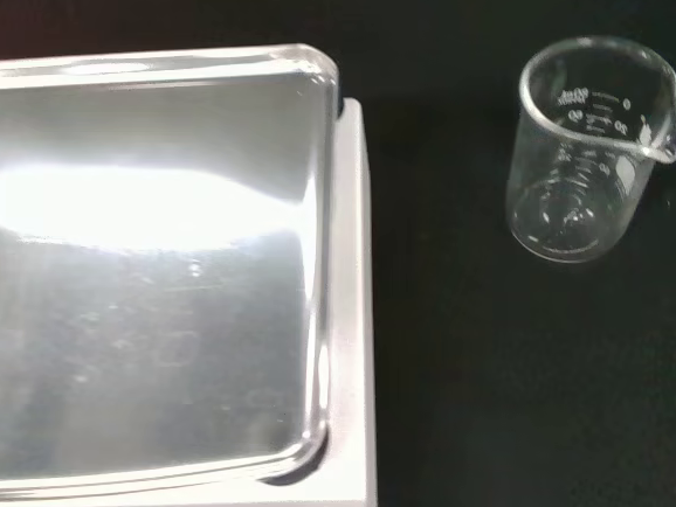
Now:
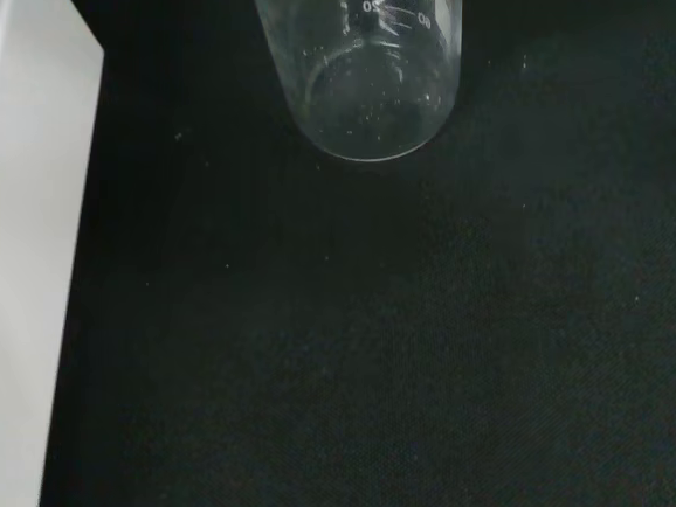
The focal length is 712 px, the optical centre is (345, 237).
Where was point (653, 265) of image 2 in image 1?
out of view
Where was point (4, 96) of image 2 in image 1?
[362, 209]
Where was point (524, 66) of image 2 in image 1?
[668, 202]
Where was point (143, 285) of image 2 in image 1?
[414, 338]
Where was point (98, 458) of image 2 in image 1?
[403, 452]
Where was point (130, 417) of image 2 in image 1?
[420, 426]
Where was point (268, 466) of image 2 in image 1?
[523, 464]
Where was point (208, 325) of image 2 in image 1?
[465, 368]
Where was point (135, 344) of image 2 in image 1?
[415, 377]
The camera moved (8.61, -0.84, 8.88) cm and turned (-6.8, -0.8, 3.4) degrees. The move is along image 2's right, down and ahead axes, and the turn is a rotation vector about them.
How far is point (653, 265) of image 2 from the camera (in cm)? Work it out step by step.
Same point in image 1: out of view, so can't triangulate
Depth ≈ 17.7 cm
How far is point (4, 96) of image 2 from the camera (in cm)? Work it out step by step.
Same point in image 1: (362, 209)
Lens distortion: small
Without the rotation = (362, 209) rotated by (6.8, 0.8, -3.4) degrees = (368, 122)
Disparity in x = 368 - 4 = 364 px
Pixels from centre = 368 - 345 = 23 px
Depth = (focal length × move right - pixels from centre × move ahead) / disparity = (712 × 8.61 - 23 × 8.88) / 364 = (6130.32 - 204.24) / 364 = 5926.08 / 364 = 16.3 cm
